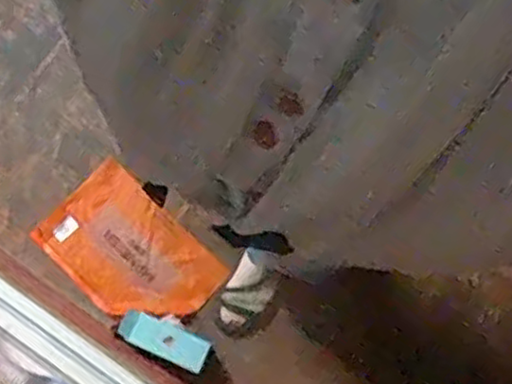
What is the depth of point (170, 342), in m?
1.248
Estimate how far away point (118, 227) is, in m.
1.337
